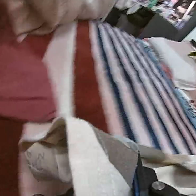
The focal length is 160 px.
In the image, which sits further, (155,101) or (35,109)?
(155,101)

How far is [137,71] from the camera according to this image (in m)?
0.63

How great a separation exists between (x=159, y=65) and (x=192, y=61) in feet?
0.83

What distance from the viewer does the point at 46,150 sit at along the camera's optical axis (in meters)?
0.11

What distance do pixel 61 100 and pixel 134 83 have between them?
305mm

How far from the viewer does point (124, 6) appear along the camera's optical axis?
64.99 inches

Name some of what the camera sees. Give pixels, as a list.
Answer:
- pants (94,172)

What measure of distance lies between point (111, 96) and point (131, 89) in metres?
0.11

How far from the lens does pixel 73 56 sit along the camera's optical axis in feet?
1.49

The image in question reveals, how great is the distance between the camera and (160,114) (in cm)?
45.5

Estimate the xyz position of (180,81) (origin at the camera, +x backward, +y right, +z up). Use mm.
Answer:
(-753, 423, 92)

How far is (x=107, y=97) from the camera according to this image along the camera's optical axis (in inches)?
14.85

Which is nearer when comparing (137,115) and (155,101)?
(137,115)

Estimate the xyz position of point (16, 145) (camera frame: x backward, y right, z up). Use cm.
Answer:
(-18.3, -10.7, -5.7)

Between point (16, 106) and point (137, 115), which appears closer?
point (16, 106)

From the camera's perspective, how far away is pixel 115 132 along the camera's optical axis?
0.988 feet

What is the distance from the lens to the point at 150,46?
1150 millimetres

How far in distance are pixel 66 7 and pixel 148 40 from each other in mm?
949
